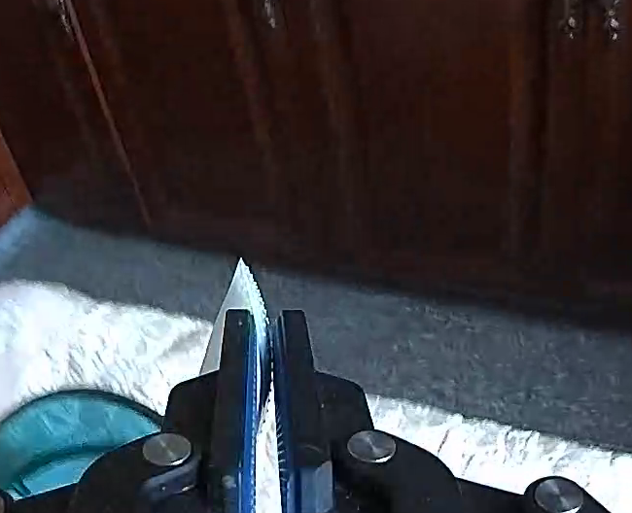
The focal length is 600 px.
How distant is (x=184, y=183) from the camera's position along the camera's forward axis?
1.09 metres

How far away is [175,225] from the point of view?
1204mm

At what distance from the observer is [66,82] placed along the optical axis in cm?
102.3

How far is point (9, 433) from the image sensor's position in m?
0.20

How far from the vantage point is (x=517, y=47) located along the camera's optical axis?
676 millimetres

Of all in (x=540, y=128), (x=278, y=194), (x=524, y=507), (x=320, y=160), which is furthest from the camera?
(x=278, y=194)

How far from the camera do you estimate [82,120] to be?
3.560ft

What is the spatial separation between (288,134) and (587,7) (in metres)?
0.49

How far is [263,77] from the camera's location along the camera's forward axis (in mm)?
856

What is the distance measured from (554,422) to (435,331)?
271 mm

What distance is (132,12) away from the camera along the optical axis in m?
0.86

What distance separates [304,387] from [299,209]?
0.94m

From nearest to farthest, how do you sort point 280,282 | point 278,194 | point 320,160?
point 320,160
point 278,194
point 280,282

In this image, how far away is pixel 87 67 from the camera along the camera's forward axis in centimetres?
97.8

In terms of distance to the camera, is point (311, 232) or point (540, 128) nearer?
point (540, 128)

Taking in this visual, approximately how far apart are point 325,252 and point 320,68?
1.225 feet

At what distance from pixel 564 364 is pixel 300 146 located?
0.57 metres

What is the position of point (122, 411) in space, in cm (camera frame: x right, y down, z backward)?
(-6.8, 5.7, -20.2)

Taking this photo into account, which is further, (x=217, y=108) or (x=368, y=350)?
(x=368, y=350)

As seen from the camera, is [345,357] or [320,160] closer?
[320,160]

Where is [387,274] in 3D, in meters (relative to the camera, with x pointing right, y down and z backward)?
(0.126, 0.033, -1.058)

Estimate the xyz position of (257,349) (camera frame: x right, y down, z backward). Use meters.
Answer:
(-0.010, 0.017, -0.105)

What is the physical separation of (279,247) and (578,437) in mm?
631
